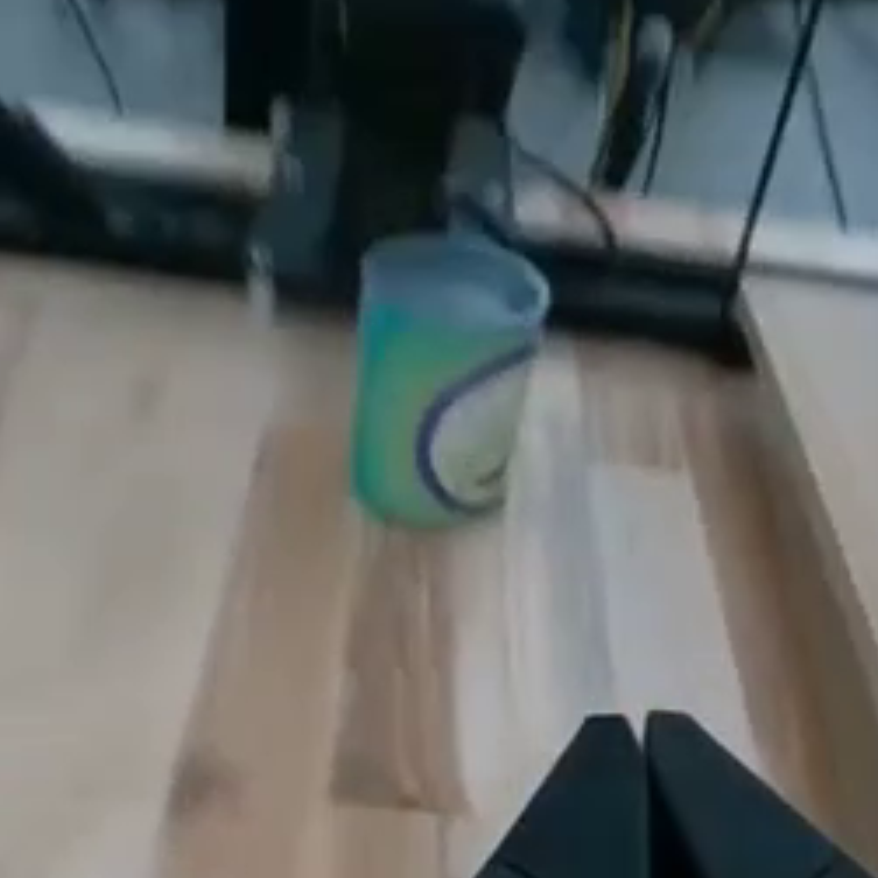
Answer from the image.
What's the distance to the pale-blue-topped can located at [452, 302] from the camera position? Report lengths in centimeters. Measured from the camera, the pale-blue-topped can located at [452, 302] is 38.0 centimeters away.
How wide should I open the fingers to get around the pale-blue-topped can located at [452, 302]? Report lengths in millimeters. To fit around the pale-blue-topped can located at [452, 302], the fingers should spread 58 millimeters.
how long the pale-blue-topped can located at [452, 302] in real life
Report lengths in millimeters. Measured end to end, the pale-blue-topped can located at [452, 302] is approximately 103 millimeters.
